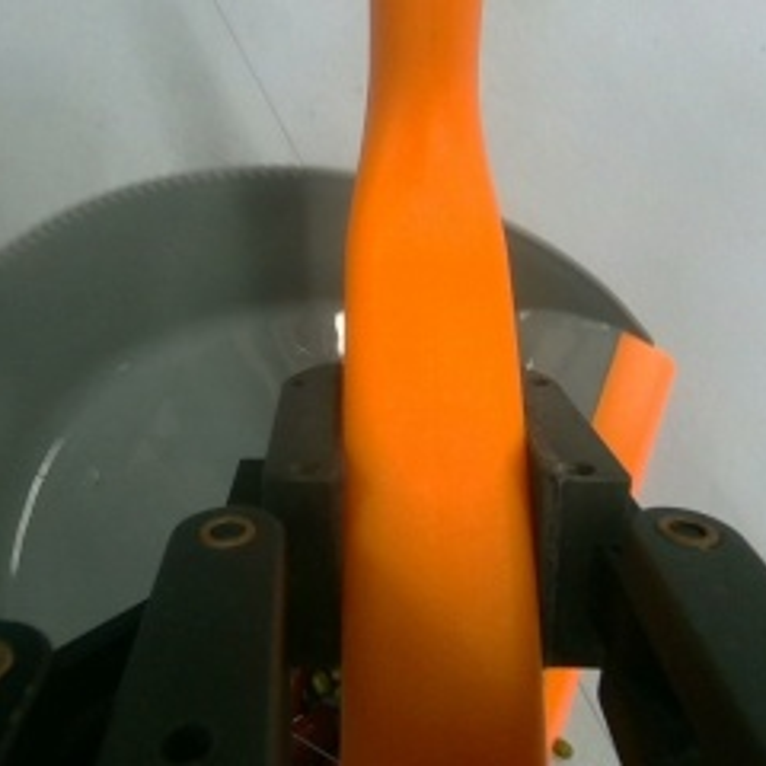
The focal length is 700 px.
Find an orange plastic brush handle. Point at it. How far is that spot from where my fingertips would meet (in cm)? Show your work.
Where the fingertips would meet: at (408, 422), depth ≈ 11.2 cm
Orange plastic brush handle: at (442, 588), depth ≈ 7.7 cm
Ahead = object depth − fingertip depth = 7.7 − 11.2 = -3.5 cm
Right of the fingertips ≈ 0.1 cm
Down from the fingertips ≈ 1.6 cm
Straight-line distance = √(ahead² + right² + down²) = √((-3.5)² + 0.1² + 1.6²) = 3.8 cm
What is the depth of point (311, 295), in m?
0.18
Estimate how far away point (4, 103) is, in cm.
21.4
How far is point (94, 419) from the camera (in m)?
0.17
